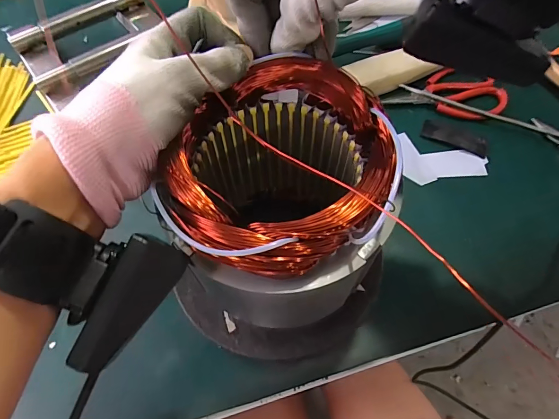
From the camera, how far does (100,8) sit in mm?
488

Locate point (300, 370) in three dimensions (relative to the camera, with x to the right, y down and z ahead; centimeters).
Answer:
(1.7, 13.6, 31.2)

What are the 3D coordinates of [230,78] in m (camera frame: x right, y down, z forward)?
(-0.029, -0.076, 0.214)

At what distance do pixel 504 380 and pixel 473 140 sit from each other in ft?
2.834

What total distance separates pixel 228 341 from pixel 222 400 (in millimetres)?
51

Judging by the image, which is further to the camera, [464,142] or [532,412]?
[532,412]

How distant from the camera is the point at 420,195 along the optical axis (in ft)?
1.288

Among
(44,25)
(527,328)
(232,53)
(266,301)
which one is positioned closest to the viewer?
(232,53)

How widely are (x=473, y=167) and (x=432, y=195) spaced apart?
0.059 meters

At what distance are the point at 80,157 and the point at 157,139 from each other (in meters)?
0.037

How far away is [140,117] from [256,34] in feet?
0.313

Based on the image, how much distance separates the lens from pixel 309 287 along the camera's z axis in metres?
0.210

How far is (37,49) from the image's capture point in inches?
18.62

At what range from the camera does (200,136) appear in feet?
0.797

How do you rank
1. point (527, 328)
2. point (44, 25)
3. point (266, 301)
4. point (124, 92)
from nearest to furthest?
point (124, 92) → point (266, 301) → point (44, 25) → point (527, 328)

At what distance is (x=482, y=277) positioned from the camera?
34.7 centimetres

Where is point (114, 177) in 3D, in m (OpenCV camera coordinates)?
(-0.081, -0.016, 0.182)

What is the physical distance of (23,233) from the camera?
0.154 meters

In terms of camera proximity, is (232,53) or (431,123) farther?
(431,123)

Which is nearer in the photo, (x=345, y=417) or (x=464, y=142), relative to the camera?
(x=464, y=142)

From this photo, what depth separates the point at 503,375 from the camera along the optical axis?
98.2cm

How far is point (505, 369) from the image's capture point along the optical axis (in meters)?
0.990

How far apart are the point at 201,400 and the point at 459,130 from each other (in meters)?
0.385
